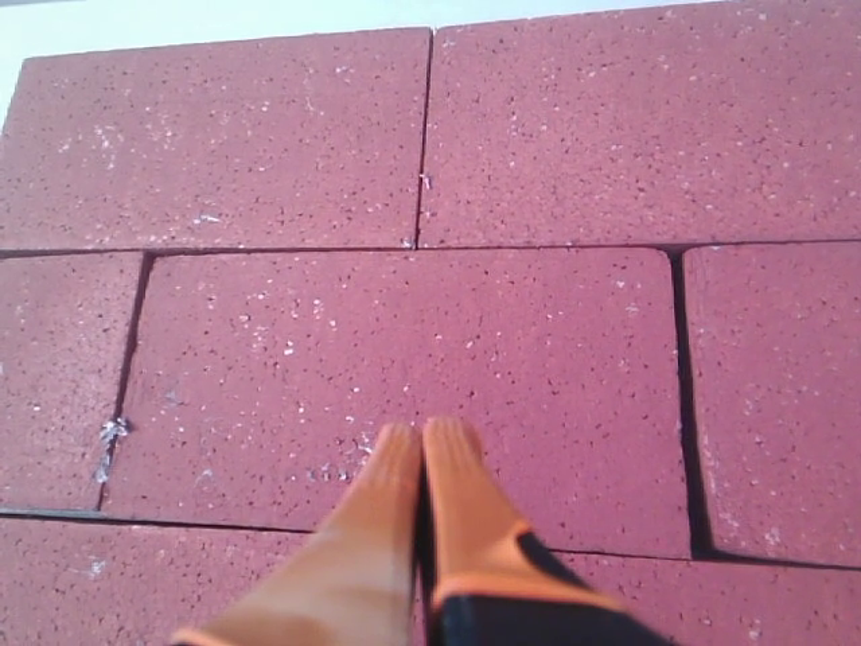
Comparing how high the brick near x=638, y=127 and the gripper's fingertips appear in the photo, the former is higher.
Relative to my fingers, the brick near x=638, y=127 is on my right.
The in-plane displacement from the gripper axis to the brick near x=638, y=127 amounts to 0.09 meters to the right and 0.04 meters up.
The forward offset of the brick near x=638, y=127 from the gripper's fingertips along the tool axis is 0.19 meters.
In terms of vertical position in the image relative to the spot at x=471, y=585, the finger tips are further up.
